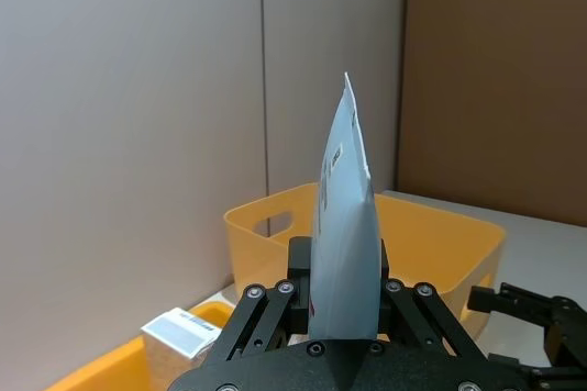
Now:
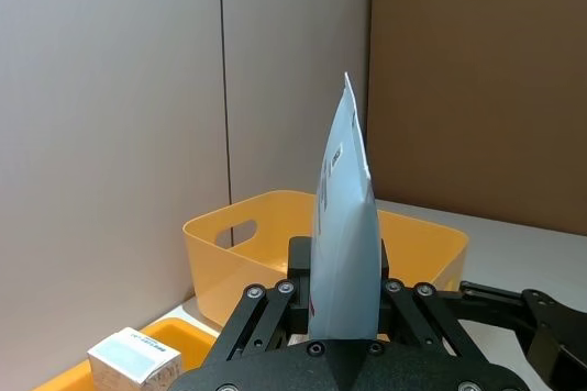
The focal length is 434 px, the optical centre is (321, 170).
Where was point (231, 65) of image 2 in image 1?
[270, 60]
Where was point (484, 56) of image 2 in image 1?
[522, 51]
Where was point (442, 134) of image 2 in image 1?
[477, 130]
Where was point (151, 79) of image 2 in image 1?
[196, 74]
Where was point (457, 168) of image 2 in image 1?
[493, 165]
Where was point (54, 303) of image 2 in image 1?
[106, 284]
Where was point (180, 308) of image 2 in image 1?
[220, 293]
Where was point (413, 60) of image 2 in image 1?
[449, 56]
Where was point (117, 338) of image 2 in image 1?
[167, 317]
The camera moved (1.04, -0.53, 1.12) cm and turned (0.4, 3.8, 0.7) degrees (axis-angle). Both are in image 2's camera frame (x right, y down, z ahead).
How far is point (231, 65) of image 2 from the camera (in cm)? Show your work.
Same point in image 1: (270, 60)
Lens distortion: small
Corrected for the turn = (270, 60) rotated by (-0.4, -3.8, -0.7) degrees = (239, 63)
Shift in x = 239 − 231 = 8 px, too small to triangulate
Depth by eye ≈ 58.4 cm
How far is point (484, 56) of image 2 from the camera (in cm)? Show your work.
Same point in image 1: (522, 51)
Lens distortion: small
Corrected for the turn = (522, 51) rotated by (-0.4, -3.8, -0.7) degrees = (486, 55)
Shift in x = 486 − 484 = 2 px, too small to triangulate
Depth by eye ≈ 79.7 cm
